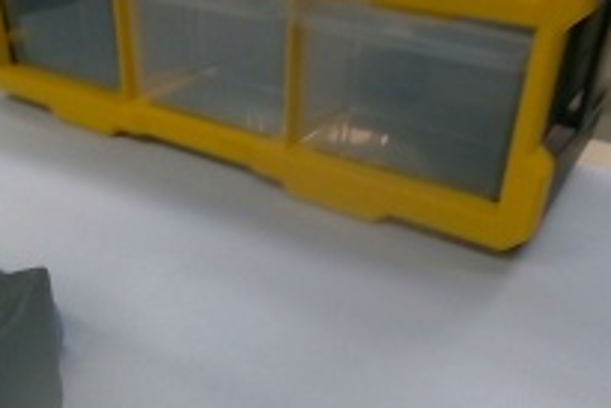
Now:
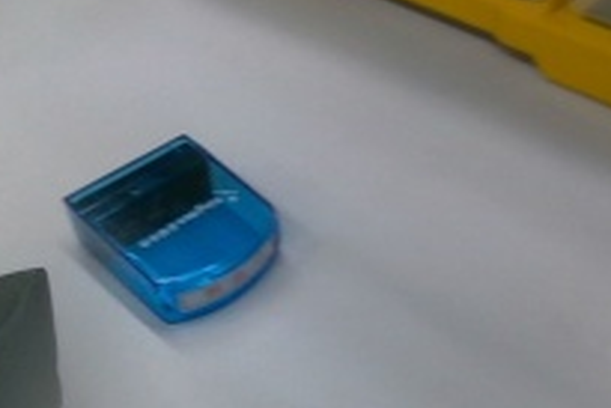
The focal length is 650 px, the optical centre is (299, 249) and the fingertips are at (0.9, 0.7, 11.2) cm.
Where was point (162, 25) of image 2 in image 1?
out of view
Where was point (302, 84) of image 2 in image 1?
[89, 214]
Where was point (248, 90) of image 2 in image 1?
[39, 221]
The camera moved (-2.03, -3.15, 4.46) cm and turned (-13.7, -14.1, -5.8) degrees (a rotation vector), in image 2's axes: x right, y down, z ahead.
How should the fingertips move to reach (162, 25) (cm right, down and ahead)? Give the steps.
Match in image 1: out of view, so can't triangulate
Depth ≈ 33.4 cm
Right of the camera = (x - centre x) × depth / focal length = (162 - 299) × 33.4 / 650 = -7.0 cm
Down from the camera = (y - centre y) × depth / focal length = (25 - 249) × 33.4 / 650 = -11.5 cm
Offset = (right, down, depth) - fingertips = (-7.0, -11.5, 33.4) - (0.9, 0.7, 11.2) = (-7.9, -12.2, 22.2) cm
Between the fingers? no
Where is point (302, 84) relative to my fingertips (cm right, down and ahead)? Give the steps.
Match in image 1: (89, 214)
Lens distortion: small
With the camera's turn undone = (89, 214) rotated by (13.7, 14.1, 5.8) degrees = (263, 45)
Disparity in x = 263 - 302 = -39 px
Pixels from centre = 263 - 299 = -36 px
Depth = (focal length × move right - pixels from centre × move ahead) / disparity = (650 × (-2.03) - (-36) × 4.46) / (-39) = (-1319.5 - (-160.56)) / (-39) = -1158.94 / (-39) = 29.7 cm
Right of the camera = (x - centre x) × depth / focal length = (302 - 299) × 29.7 / 650 = 0.1 cm
Down from the camera = (y - centre y) × depth / focal length = (84 - 249) × 29.7 / 650 = -7.5 cm
Offset = (right, down, depth) - fingertips = (0.1, -7.5, 29.7) - (0.9, 0.7, 11.2) = (-0.8, -8.2, 18.5) cm
Between the fingers? no
